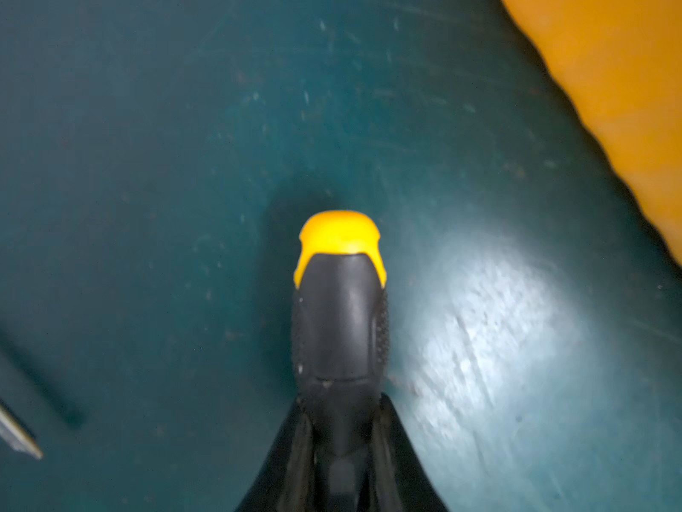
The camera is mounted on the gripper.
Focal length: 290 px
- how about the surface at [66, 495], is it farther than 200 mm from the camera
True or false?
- False
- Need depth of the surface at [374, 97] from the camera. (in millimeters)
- Roughly 85 mm from the viewpoint.
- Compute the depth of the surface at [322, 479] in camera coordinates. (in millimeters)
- Roughly 73 mm from the viewpoint.
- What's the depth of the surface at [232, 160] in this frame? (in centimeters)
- It's about 8.8 cm away.
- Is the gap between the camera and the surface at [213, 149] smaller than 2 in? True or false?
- False
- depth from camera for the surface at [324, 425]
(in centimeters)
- Looks like 7.1 cm.
